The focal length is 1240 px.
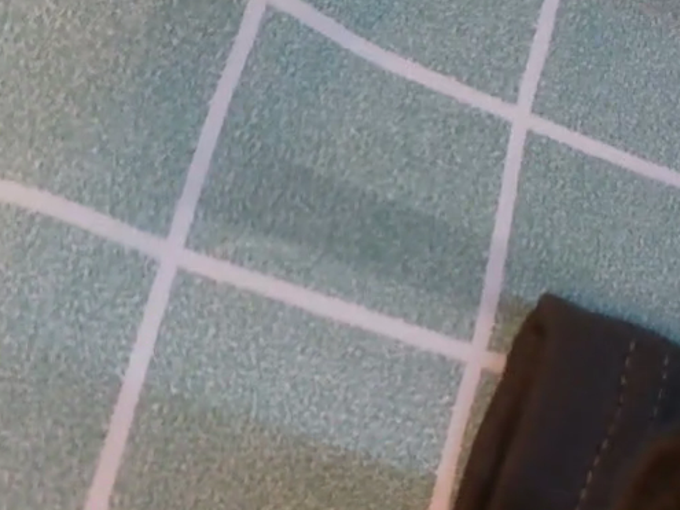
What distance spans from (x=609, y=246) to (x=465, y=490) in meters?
0.04

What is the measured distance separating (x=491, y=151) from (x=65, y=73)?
0.202ft

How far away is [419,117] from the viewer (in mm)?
178

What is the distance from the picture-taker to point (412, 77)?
178mm

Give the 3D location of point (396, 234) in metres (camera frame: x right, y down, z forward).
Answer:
(0.008, -0.003, 0.174)

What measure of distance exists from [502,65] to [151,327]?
6.5 cm

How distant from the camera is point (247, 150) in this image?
0.17 meters

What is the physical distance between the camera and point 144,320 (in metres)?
0.16

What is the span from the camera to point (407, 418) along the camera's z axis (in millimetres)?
172

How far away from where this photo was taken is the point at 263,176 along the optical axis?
169mm

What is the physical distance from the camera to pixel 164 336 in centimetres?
16.2

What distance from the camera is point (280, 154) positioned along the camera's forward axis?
0.17m

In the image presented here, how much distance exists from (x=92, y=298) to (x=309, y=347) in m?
0.03

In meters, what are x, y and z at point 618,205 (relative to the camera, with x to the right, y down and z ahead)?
(0.042, -0.007, 0.187)

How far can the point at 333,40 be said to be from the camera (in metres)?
0.17

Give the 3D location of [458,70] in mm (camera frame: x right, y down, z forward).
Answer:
(17, -27, 181)
